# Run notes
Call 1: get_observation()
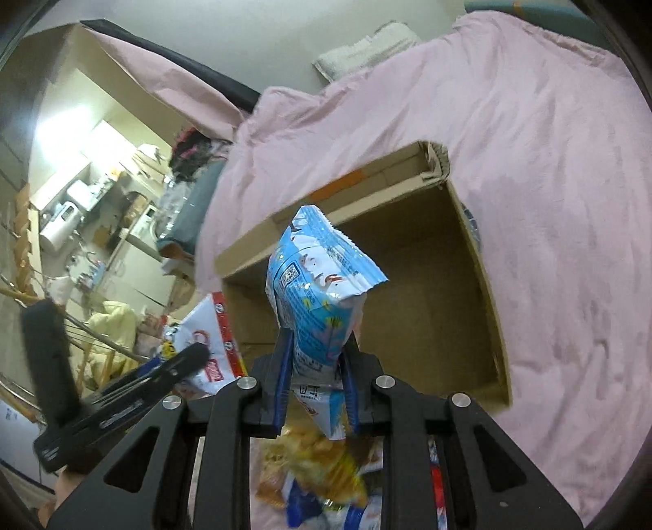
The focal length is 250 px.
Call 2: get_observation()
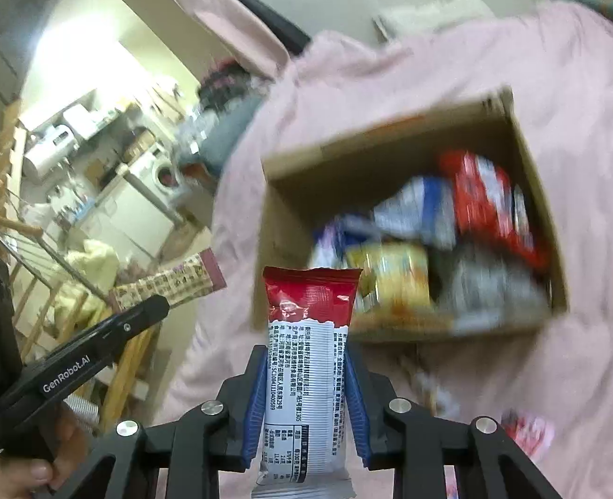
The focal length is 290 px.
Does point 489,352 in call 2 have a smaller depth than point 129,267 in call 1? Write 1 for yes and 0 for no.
1

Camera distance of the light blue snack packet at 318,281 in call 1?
8.7 centimeters

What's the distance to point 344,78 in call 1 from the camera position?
84.7 centimeters

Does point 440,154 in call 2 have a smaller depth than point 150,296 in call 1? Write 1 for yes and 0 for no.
1

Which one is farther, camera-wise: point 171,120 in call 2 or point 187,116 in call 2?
point 171,120 in call 2

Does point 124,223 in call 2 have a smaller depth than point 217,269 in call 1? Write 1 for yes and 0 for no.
0

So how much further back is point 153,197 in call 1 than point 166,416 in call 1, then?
242.4 centimeters

